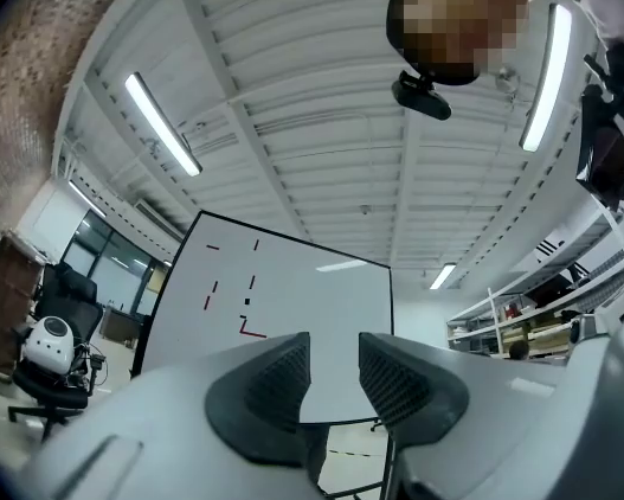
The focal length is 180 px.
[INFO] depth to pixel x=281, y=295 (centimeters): 84
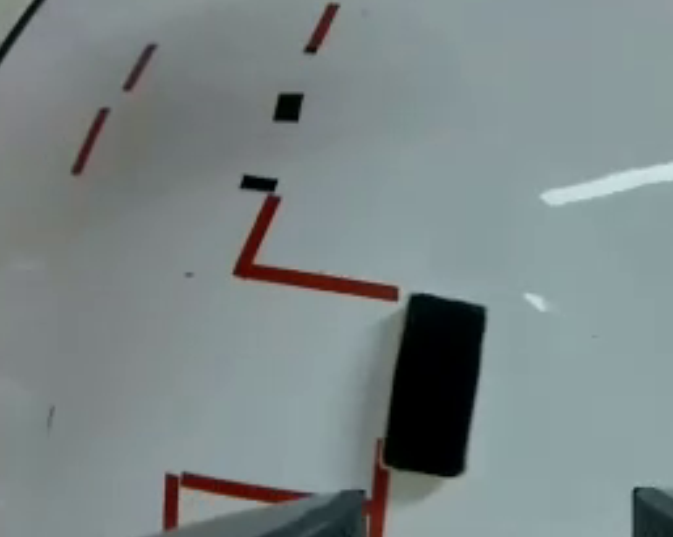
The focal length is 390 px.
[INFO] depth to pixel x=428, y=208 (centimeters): 29
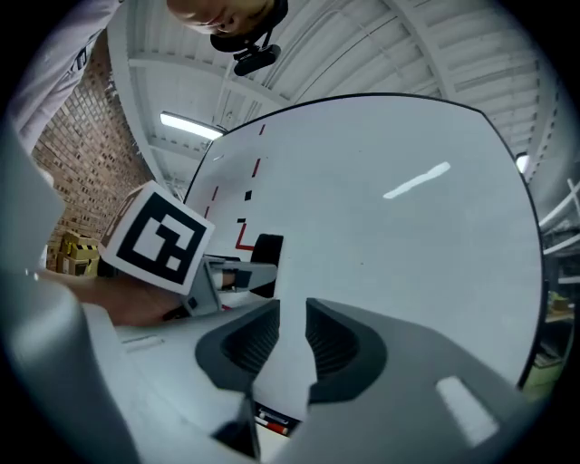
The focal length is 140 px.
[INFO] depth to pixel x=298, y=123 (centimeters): 35
